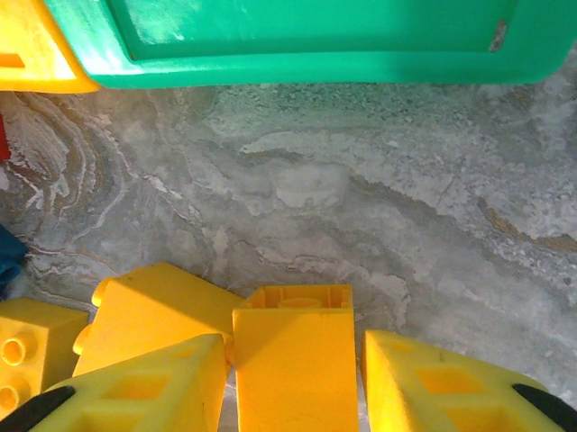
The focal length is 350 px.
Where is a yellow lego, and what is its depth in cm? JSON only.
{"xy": [293, 360], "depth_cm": 8.9}
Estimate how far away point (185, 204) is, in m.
0.128
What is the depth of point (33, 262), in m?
0.139
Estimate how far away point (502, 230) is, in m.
0.111
